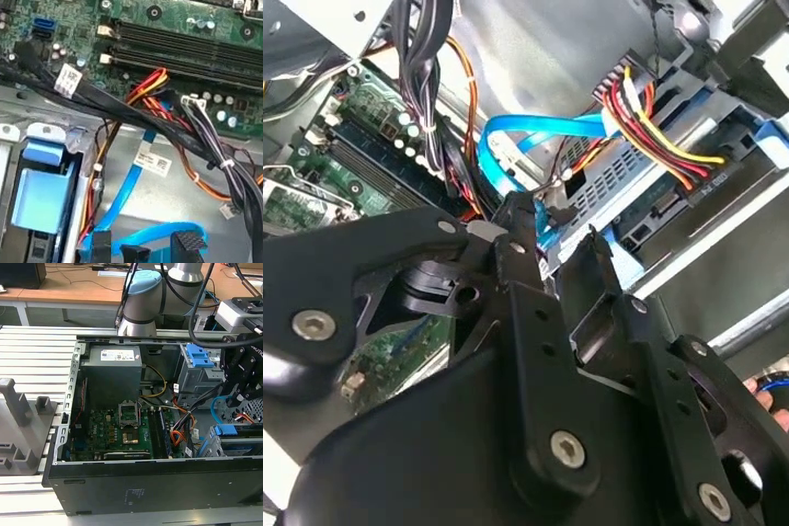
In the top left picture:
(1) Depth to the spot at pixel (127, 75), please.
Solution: Roughly 0.314 m.
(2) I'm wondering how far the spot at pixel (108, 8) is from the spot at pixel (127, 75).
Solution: Roughly 0.057 m.
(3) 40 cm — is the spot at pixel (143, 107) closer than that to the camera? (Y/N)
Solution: Y.
